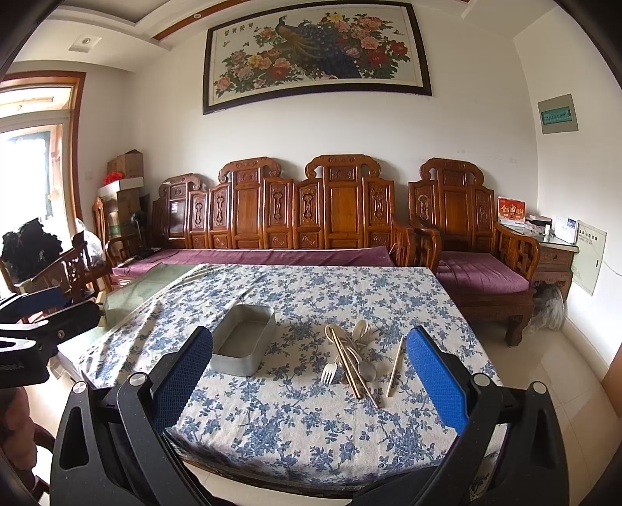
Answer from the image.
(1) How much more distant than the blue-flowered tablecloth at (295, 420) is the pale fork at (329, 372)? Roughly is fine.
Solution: Approx. 9 centimetres
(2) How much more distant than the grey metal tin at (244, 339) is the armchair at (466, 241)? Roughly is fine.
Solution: Approx. 86 centimetres
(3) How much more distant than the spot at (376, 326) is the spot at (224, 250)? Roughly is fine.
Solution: Approx. 113 centimetres
